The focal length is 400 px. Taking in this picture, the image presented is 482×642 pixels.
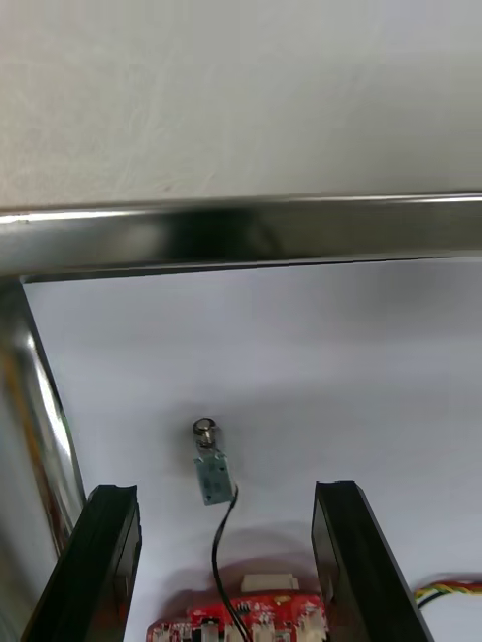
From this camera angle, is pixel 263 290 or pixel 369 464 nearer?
pixel 263 290

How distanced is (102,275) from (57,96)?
0.04m

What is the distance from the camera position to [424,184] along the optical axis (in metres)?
0.10

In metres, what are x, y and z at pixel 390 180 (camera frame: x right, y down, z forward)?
(0.042, -0.035, 0.103)

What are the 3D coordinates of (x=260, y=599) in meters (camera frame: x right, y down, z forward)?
(0.010, 0.102, 0.138)

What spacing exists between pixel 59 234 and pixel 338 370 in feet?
0.28

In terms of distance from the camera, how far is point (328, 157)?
0.10 m

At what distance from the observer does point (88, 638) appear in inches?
2.53

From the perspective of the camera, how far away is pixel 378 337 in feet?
0.38

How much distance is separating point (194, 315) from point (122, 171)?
0.04 meters

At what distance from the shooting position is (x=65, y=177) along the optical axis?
9.6cm

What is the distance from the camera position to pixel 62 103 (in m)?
0.09

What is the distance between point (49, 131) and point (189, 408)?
0.272 ft

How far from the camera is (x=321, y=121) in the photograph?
9.6cm

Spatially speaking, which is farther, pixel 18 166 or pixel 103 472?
pixel 103 472

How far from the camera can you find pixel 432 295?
113mm

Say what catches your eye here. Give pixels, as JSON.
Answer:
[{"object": "thin black lead", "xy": [215, 547]}]

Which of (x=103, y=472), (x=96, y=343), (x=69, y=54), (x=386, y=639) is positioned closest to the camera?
(x=386, y=639)
